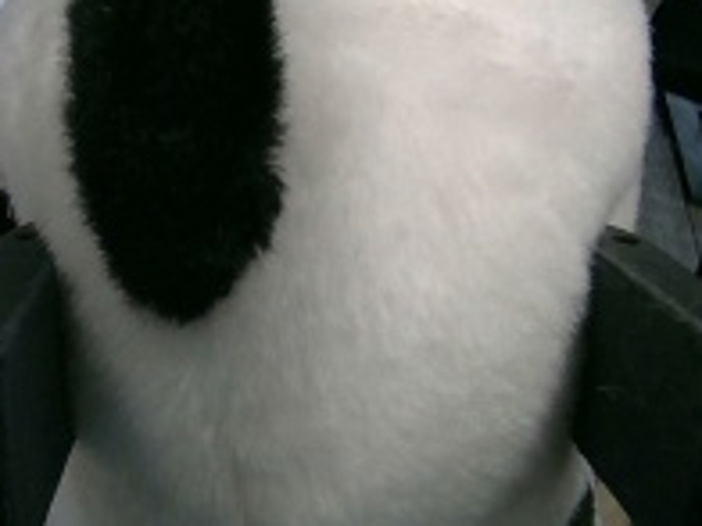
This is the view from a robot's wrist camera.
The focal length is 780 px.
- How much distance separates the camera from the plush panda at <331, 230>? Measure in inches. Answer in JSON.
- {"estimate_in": 3.1}
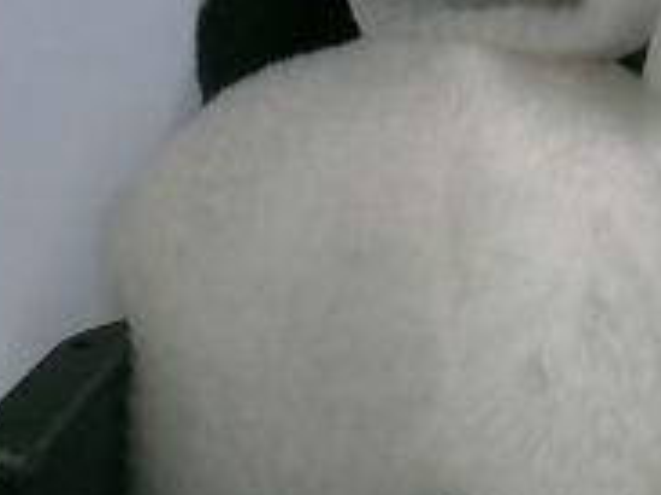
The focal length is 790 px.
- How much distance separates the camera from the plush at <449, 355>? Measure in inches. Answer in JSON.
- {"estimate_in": 2.7}
